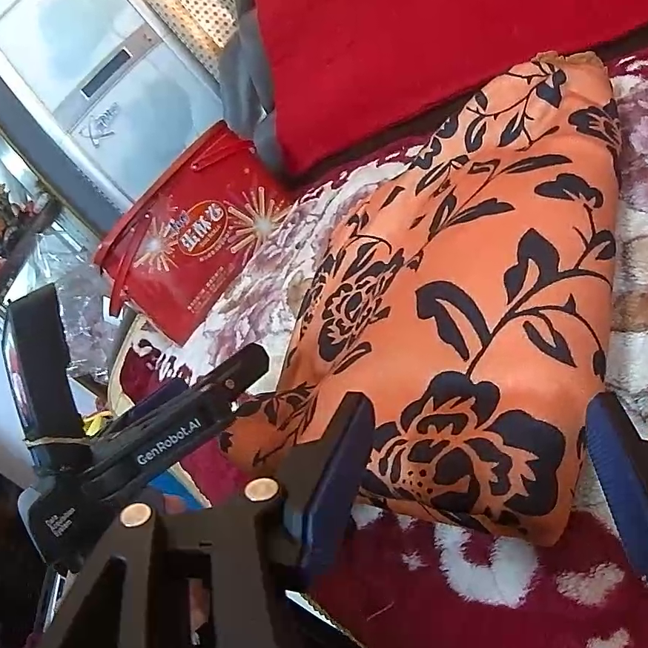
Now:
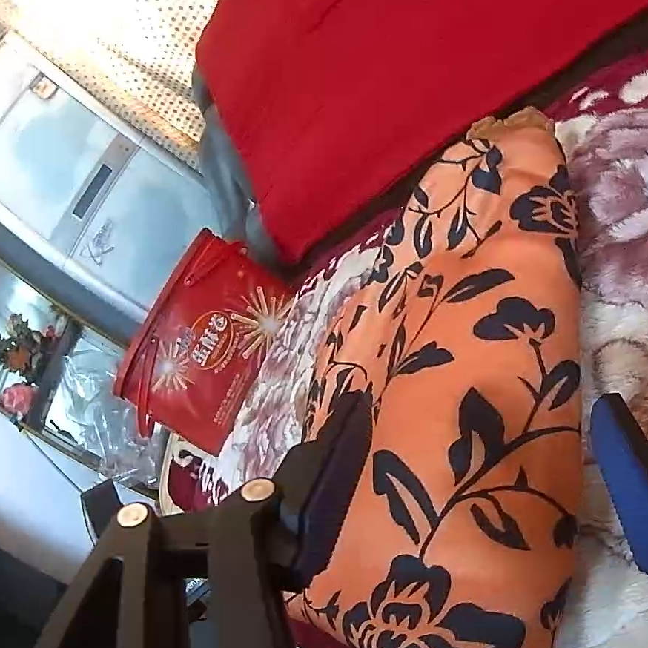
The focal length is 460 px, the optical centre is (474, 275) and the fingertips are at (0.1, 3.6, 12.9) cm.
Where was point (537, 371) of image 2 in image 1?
[589, 228]
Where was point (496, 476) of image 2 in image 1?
[549, 297]
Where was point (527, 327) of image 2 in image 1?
[582, 195]
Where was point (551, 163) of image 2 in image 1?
[605, 96]
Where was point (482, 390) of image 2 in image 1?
[540, 230]
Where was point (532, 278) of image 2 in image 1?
[587, 165]
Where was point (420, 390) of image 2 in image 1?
[478, 231]
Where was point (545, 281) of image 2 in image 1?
[597, 170]
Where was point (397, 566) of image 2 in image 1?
[437, 383]
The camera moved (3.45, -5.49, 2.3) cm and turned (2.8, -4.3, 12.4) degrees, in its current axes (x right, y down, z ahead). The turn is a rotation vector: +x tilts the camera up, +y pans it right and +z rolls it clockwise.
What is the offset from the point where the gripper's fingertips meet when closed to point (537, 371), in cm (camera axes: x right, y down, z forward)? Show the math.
In image 1: (589, 228)
Lens distortion: small
Corrected for the turn = (589, 228) rotated by (-2.8, 4.3, -12.4) degrees = (615, 222)
Shift in y = 222 − 371 = -149 px
Pixels from centre = 222 − 275 = -53 px
Depth = (focal length × move down − pixels from centre × move ahead) ÷ shift = (460 × (-5.49) − (-53) × 2.3) ÷ (-149) = (-2525.4 − (-121.9)) ÷ (-149) = -2403.5 ÷ (-149) = 16.1 cm
Right of the camera = (x − centre x) × depth ÷ focal length = (537 − 474) × 16.1 ÷ 460 = 2.2 cm
Down from the camera = (y − centre y) × depth ÷ focal length = (371 − 275) × 16.1 ÷ 460 = 3.4 cm
From the fingertips = (right, down, depth) − fingertips = (2.2, 3.4, 16.1) − (0.1, 3.6, 12.9) = (2.1, -0.2, 3.2) cm
Would the fingertips close on that exact spot? no
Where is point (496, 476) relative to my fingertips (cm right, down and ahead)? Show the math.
In image 1: (549, 297)
Lens distortion: too large to triangulate
Estimated depth ≈ 13.9 cm
Right of the camera ≈ 0.7 cm
Down from the camera ≈ 6.5 cm
From the fingertips = (right, down, depth) − fingertips = (0.7, 6.5, 13.9) − (0.1, 3.6, 12.9) = (0.6, 2.9, 1.0) cm
Would the fingertips close on that exact spot? no
